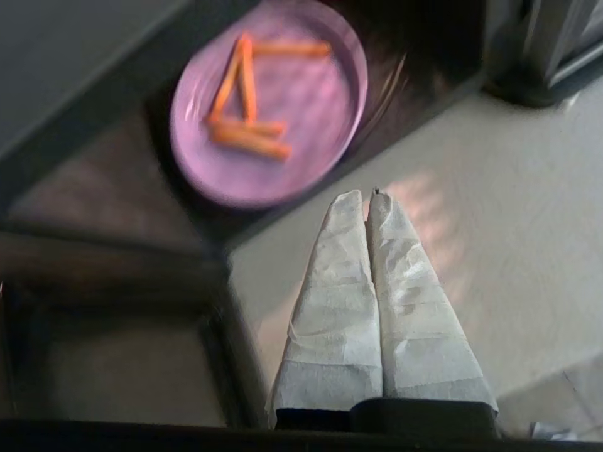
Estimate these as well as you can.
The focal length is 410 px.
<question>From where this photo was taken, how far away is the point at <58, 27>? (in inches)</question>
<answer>approximately 7.8 inches</answer>
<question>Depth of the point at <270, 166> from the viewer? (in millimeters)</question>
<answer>approximately 391 millimeters</answer>
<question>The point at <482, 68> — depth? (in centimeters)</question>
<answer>approximately 35.6 centimeters</answer>
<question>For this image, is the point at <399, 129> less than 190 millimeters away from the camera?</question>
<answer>no</answer>
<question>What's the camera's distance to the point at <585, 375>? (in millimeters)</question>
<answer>approximately 323 millimeters</answer>
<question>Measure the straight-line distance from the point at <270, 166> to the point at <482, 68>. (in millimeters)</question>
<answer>approximately 215 millimeters</answer>
